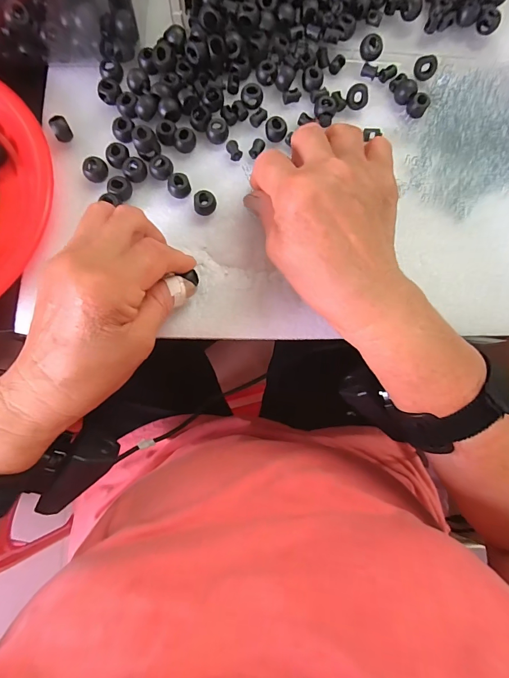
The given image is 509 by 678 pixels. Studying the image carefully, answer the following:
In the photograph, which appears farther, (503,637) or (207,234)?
(207,234)

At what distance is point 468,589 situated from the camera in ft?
0.61

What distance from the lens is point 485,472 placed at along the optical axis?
0.744 feet

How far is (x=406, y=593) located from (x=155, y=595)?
0.420 ft

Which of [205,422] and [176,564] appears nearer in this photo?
[176,564]

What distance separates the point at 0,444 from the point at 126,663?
12.4cm

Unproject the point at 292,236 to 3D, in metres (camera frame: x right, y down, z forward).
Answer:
(0.022, -0.058, 0.204)

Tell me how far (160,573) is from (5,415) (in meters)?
0.12

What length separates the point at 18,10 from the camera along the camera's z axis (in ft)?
0.84

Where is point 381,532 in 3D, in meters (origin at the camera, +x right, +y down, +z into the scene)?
(0.077, 0.118, 0.219)

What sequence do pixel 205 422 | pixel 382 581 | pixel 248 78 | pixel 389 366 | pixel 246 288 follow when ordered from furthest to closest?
pixel 205 422
pixel 248 78
pixel 246 288
pixel 389 366
pixel 382 581

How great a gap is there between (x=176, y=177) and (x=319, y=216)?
0.13m

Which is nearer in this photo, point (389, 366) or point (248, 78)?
point (389, 366)

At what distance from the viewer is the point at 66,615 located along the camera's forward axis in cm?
18.6

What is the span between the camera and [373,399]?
11.10 inches

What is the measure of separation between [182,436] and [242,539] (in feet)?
0.64

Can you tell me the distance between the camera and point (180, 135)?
276mm

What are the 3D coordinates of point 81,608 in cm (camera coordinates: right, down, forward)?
(-9.0, 14.0, 18.7)

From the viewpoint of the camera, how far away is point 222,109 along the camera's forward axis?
0.933 ft

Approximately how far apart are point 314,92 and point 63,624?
1.284 ft

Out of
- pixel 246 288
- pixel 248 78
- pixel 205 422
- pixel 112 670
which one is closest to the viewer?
pixel 112 670

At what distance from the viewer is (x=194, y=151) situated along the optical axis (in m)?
0.29

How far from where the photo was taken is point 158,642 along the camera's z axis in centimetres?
16.7
